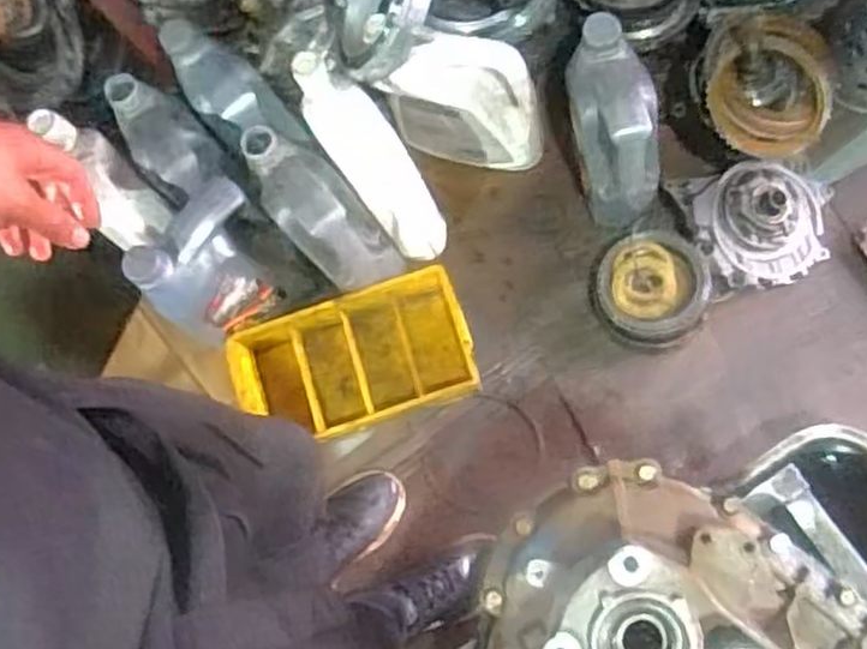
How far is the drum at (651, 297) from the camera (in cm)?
132.9
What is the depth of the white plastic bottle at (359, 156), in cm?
124.5
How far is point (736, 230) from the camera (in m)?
1.293
